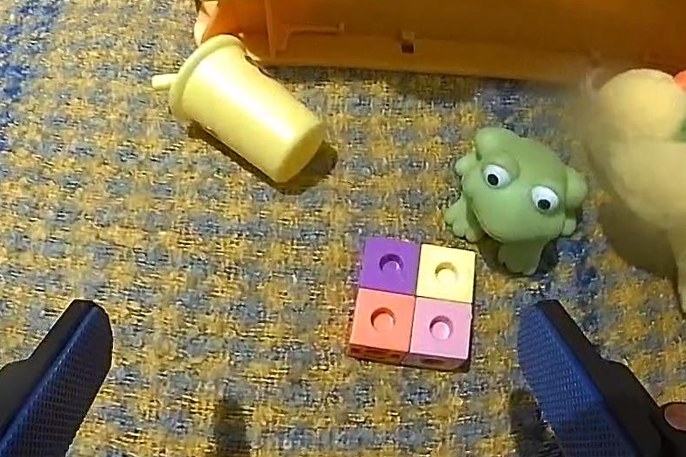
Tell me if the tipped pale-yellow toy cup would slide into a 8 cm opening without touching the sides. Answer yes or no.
Yes
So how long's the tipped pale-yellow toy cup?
About 6.2 cm
